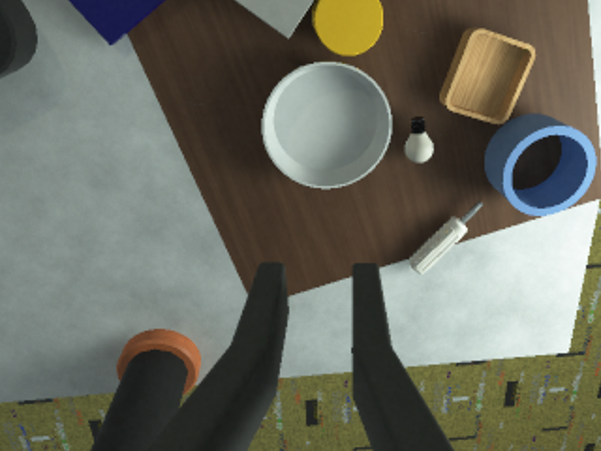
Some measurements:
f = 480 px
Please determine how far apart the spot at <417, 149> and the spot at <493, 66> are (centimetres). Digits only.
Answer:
11
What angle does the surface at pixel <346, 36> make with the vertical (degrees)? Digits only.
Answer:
90
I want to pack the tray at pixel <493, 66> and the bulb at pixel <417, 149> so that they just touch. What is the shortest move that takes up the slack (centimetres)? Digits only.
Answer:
2
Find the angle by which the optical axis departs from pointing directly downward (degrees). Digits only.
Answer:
27
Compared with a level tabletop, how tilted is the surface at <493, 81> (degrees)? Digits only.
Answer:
0
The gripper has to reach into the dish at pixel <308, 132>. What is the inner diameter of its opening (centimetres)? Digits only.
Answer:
12
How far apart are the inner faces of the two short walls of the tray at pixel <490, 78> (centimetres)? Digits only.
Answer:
7
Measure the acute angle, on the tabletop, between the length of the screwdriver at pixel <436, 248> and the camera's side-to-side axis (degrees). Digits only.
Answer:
50
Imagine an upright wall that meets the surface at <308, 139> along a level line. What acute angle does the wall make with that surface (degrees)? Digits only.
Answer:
90
